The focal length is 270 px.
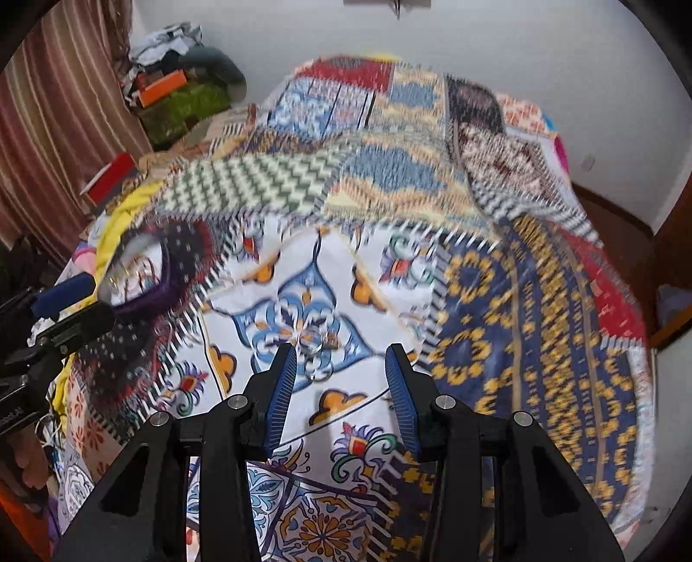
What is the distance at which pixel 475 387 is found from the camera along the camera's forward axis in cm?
13.8

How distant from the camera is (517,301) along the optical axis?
158 mm

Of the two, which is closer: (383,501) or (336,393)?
(383,501)

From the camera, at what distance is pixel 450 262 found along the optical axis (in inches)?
7.93

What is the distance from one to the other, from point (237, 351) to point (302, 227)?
0.12 metres

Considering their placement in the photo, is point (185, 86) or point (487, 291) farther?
point (185, 86)

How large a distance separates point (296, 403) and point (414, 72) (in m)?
0.77

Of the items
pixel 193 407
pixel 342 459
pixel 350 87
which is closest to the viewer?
pixel 342 459

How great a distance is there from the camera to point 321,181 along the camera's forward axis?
0.860ft

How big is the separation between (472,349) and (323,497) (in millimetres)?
136

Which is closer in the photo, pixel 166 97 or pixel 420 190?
pixel 420 190

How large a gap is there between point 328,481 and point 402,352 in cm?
10.7

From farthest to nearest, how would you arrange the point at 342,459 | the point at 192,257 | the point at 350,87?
the point at 350,87 > the point at 192,257 > the point at 342,459

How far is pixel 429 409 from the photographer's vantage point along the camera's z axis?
7.6cm

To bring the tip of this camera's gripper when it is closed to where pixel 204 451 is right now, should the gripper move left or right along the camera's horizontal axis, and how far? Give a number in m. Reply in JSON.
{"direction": "left", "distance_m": 0.037}

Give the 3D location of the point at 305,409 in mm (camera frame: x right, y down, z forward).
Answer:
(-22, 85, 170)

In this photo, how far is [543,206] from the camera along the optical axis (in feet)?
1.05

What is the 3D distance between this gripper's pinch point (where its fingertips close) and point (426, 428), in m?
0.07

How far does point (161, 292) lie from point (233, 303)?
71mm

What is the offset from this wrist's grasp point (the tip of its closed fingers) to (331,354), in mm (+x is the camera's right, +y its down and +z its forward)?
(-5, 14, 66)

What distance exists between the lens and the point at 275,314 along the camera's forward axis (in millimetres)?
214

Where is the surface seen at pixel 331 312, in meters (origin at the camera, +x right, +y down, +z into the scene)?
(-0.004, 0.020, 0.207)

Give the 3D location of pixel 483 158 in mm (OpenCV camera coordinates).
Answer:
(282, -247, 417)

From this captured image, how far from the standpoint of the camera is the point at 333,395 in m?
0.18

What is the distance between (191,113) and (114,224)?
117.8 centimetres

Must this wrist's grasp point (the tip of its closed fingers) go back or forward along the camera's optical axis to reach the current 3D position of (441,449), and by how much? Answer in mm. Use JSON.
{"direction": "back", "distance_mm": 67}

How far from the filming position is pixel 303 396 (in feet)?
0.58
